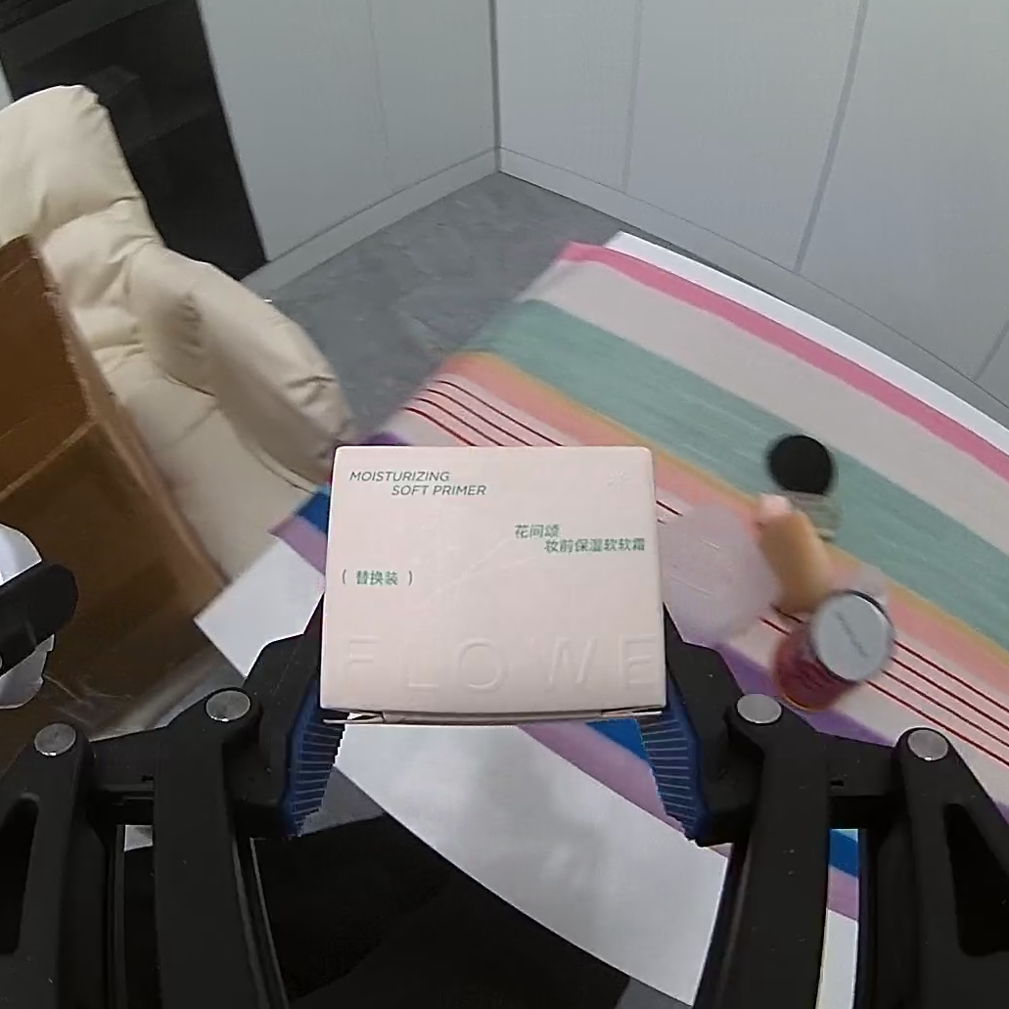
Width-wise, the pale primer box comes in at 1.9 in.
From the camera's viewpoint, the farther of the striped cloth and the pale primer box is the striped cloth.
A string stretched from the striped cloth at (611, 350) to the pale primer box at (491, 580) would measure 17.0 in.
